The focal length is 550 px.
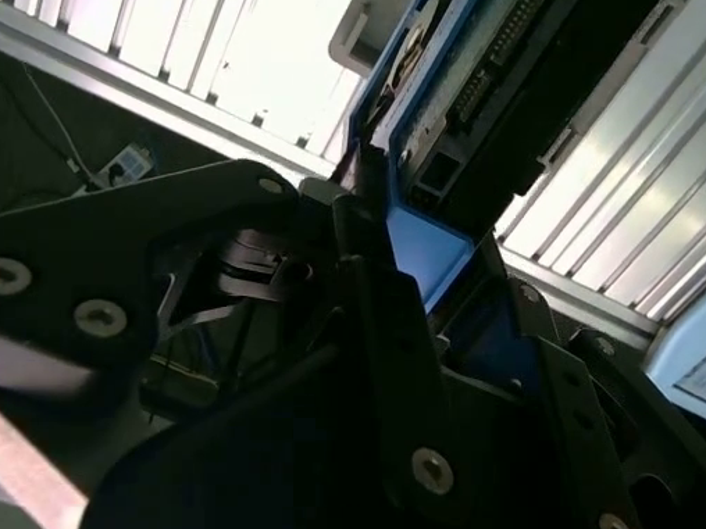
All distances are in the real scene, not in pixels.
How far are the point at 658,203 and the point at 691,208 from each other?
0.032 meters

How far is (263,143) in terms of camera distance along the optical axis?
458mm

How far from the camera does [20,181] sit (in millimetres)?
1407

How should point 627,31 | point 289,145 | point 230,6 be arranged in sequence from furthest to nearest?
1. point 289,145
2. point 230,6
3. point 627,31

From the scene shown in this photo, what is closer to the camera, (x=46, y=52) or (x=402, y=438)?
(x=402, y=438)

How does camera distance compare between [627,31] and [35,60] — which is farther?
[35,60]

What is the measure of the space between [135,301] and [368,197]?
6.2 cm

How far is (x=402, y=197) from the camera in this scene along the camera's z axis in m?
0.121

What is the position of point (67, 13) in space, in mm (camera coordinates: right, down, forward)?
(-214, -189, 411)

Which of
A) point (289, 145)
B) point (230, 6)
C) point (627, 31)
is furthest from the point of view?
point (289, 145)

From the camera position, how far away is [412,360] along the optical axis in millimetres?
79

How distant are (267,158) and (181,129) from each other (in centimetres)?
7.3

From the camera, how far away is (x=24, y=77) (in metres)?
1.263

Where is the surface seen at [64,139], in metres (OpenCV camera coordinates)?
(-0.694, -0.302, 1.342)

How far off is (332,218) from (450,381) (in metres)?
0.040

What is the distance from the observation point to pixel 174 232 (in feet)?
0.282

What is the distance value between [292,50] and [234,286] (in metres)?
0.354

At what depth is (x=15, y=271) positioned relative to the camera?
67 millimetres

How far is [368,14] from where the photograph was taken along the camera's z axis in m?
0.393

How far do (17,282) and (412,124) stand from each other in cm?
9.6

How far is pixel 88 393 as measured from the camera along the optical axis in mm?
63

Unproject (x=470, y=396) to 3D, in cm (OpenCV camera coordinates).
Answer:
(1.9, 2.1, 8.9)

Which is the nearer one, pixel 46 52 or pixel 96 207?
pixel 96 207
